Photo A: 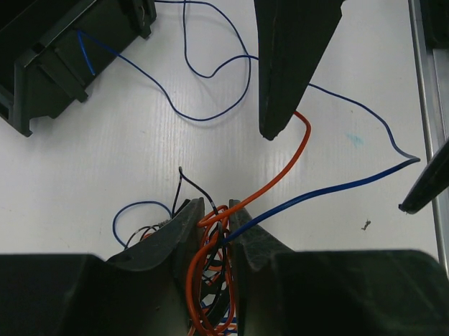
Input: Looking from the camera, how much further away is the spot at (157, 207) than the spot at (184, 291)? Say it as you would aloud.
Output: seventeen centimetres
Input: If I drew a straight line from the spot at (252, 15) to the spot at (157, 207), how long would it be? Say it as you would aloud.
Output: twenty-two centimetres
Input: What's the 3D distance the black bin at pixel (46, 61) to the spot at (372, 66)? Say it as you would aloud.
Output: thirty-one centimetres
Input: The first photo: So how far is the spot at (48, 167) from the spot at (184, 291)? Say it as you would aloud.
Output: twenty-three centimetres
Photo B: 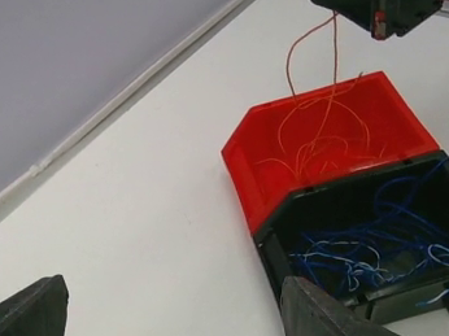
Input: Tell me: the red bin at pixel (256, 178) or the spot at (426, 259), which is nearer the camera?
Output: the spot at (426, 259)
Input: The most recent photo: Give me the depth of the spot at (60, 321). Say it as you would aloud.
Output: fourteen centimetres
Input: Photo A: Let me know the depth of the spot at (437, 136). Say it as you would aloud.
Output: twenty-nine centimetres
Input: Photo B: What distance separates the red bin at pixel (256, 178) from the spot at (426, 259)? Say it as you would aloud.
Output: eighteen centimetres
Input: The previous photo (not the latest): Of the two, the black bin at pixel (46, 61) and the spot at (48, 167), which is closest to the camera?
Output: the black bin at pixel (46, 61)
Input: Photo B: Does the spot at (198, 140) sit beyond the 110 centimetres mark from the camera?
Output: no
